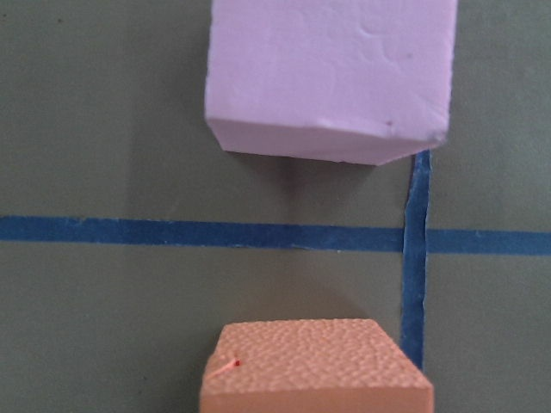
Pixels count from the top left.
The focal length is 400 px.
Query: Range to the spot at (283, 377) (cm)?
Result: 10.4 centimetres
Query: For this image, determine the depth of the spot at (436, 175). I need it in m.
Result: 0.159 metres
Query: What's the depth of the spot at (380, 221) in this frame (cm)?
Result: 15.8 centimetres
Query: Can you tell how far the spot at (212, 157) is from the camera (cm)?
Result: 15.4 centimetres
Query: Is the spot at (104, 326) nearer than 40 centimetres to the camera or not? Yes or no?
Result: yes
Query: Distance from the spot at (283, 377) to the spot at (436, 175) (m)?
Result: 0.101 metres
